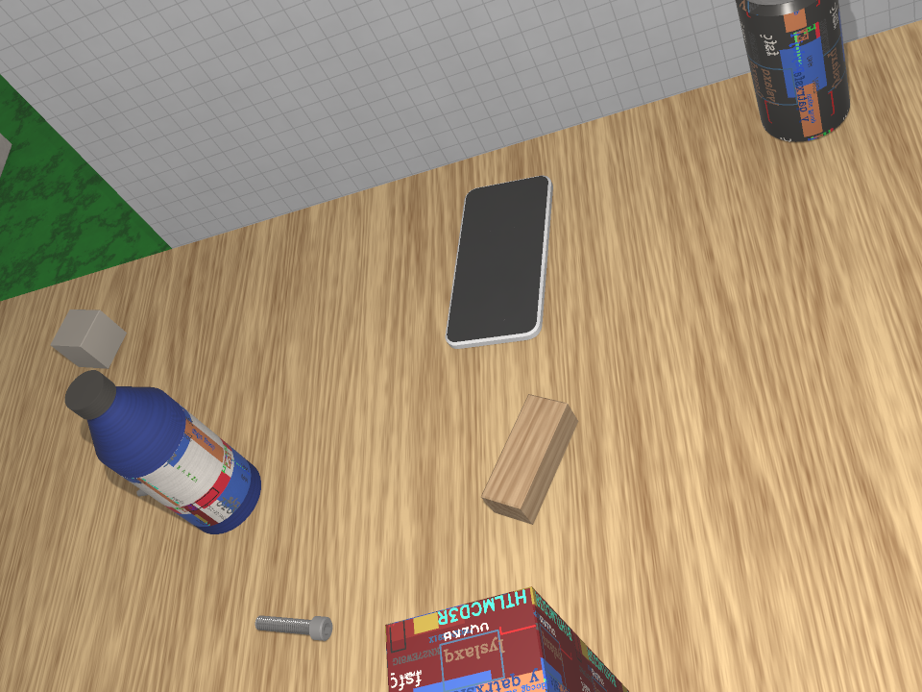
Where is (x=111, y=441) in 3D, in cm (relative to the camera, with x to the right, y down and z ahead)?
(-23.1, 6.3, 65.7)

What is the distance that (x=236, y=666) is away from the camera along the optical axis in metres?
0.684

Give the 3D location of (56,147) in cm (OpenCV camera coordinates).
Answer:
(-105.3, -51.6, 258.6)

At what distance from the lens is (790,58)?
2.201ft

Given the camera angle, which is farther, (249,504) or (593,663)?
(249,504)

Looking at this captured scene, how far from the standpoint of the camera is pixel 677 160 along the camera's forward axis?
77.9 cm

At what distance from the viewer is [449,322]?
76.7cm

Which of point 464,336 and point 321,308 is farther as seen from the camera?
point 321,308

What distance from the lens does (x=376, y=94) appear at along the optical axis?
120.6cm

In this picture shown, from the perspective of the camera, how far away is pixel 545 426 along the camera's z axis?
0.659m

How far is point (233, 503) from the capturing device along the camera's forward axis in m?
0.735

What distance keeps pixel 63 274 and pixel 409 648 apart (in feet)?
6.703

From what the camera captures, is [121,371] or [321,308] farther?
[121,371]

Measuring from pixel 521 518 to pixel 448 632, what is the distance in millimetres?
216

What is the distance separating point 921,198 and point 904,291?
7.7 cm

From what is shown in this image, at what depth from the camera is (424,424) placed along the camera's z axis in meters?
0.734

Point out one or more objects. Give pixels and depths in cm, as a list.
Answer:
- cube [88, 338]: 88.5 cm
- block [530, 458]: 65.0 cm

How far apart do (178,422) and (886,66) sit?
1.906 ft
